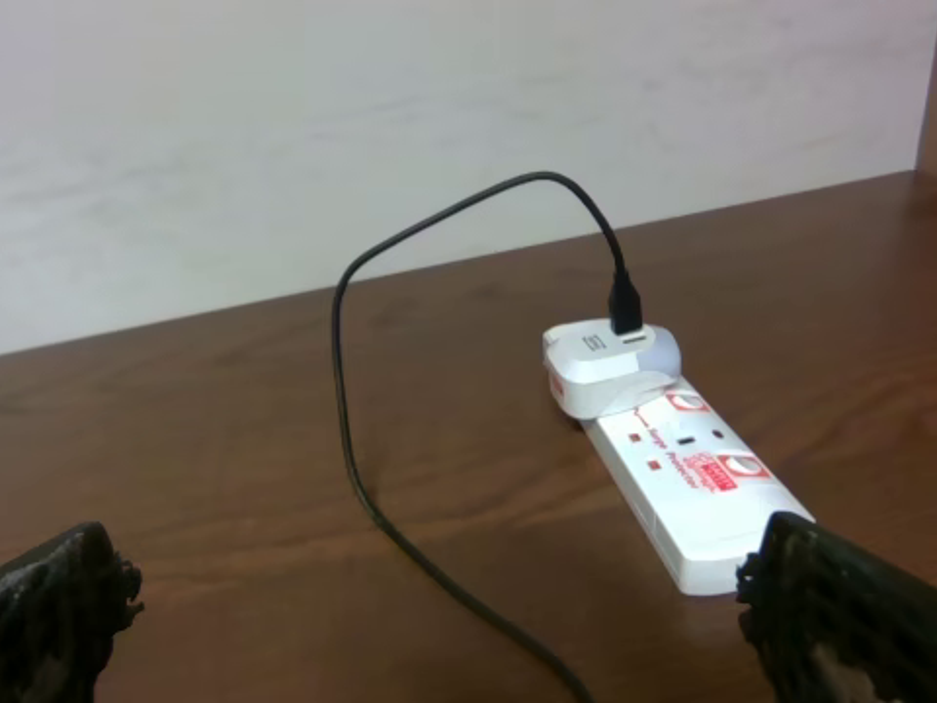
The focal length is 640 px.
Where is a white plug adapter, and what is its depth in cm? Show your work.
Position in the image: (610, 372)
Opposite edges: (550, 378), (677, 348)
Size in the image = √((677 - 550)² + (378 - 348)²) = 130 px
Real size ≈ 7.0 cm
Distance from the camera = focal length · real size / size in the image = 640 · 7.0 / 130 = 34.5 cm
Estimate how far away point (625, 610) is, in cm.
26.9
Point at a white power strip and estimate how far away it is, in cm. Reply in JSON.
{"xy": [705, 495], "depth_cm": 28.4}
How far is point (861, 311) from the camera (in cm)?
42.9
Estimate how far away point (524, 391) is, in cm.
41.5
